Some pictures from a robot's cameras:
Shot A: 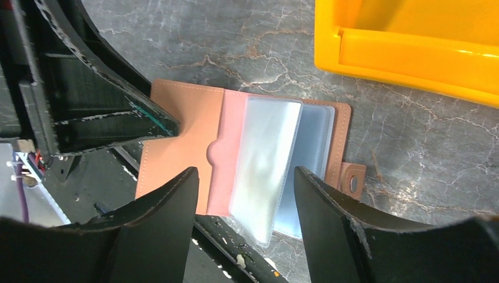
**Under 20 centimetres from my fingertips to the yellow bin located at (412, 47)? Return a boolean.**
true

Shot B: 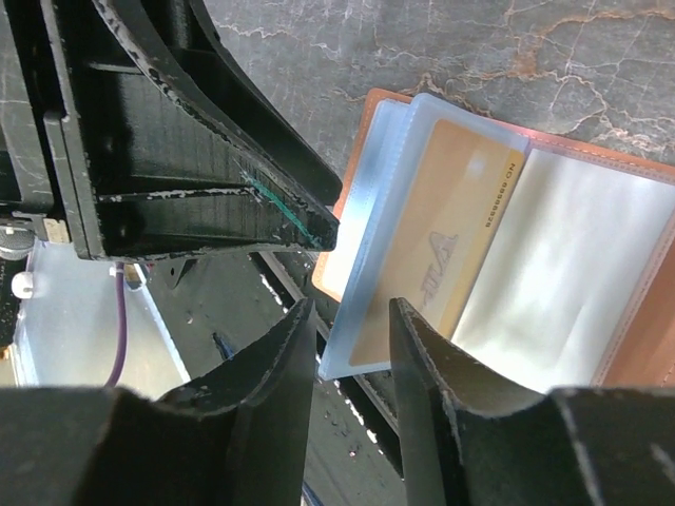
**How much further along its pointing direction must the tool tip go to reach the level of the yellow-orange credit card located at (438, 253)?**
2.2 centimetres

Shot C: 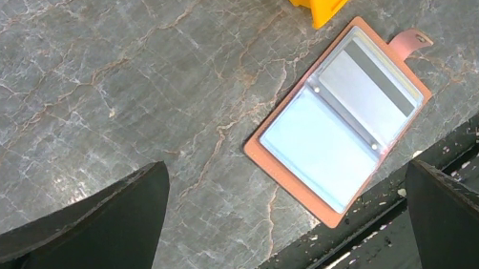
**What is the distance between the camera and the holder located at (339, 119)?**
35.2 centimetres

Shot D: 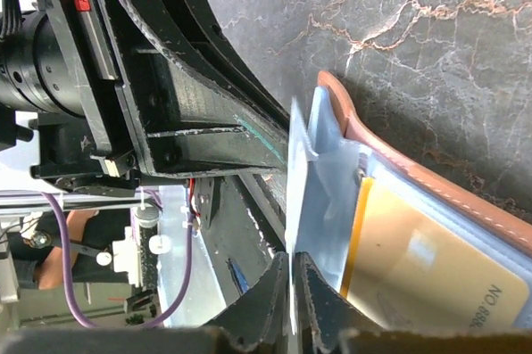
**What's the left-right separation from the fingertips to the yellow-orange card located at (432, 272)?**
3.8 centimetres right

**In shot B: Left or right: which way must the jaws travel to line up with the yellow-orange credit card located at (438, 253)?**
right

